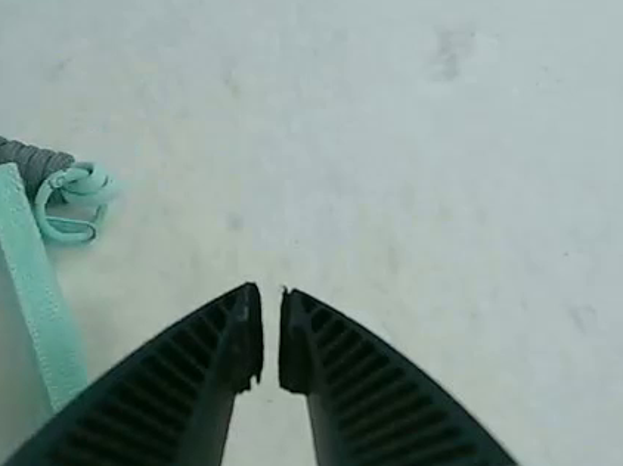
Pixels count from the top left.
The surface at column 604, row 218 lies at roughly 28.7 centimetres from the camera.
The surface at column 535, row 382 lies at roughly 24.2 centimetres from the camera.
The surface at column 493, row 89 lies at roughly 31.3 centimetres from the camera.
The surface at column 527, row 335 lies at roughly 25.1 centimetres from the camera.
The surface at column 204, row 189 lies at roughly 25.7 centimetres from the camera.
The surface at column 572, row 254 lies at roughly 27.4 centimetres from the camera.
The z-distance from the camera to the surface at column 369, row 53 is 31.0 centimetres.
